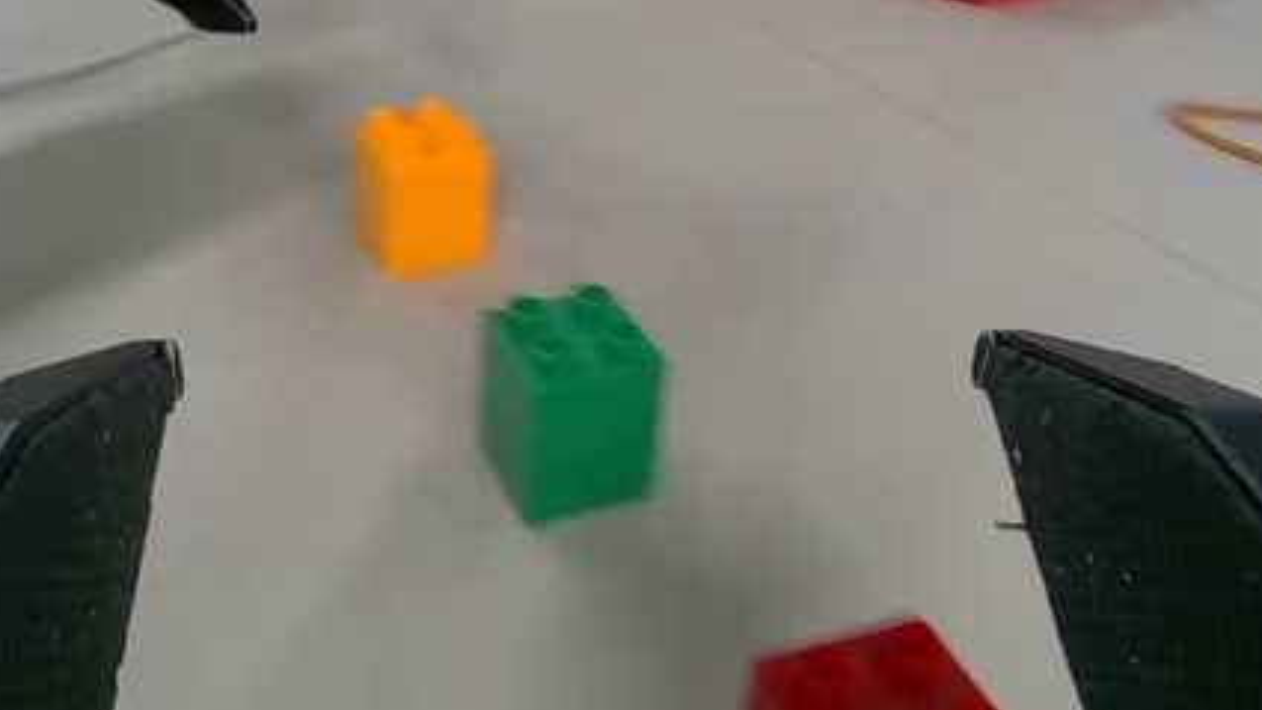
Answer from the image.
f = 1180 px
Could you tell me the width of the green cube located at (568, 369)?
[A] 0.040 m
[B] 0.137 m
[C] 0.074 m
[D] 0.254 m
A
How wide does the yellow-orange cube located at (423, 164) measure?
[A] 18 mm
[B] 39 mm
B
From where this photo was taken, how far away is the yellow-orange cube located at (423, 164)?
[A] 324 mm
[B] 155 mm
A
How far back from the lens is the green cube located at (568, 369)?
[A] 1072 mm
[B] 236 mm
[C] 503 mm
B
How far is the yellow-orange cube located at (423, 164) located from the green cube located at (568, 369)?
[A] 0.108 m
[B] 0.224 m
A
